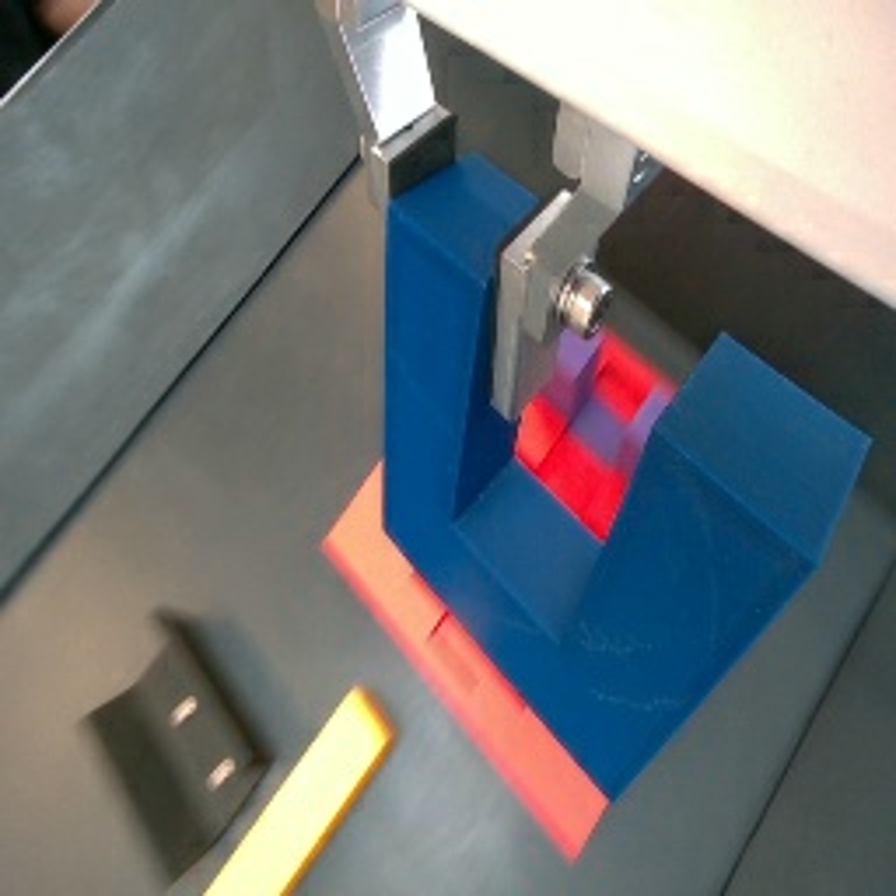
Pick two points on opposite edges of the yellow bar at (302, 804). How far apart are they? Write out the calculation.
True span ≈ 4.1 cm
Opposite edges: (282, 790), (334, 826)
Span in the image = √((334 − 282)² + (826 − 790)²) = 63 px
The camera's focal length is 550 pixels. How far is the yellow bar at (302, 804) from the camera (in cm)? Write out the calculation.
Distance = focal length × true span / span in the image = 550 × 4.1 / 63 = 35.8 cm
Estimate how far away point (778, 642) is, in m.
0.393
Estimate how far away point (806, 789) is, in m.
0.351
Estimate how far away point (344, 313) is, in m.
0.522
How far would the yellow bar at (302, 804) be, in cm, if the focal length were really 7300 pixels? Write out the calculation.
Distance = focal length × true span / span in the image = 7300 × 4.1 / 63 = 475.1 cm
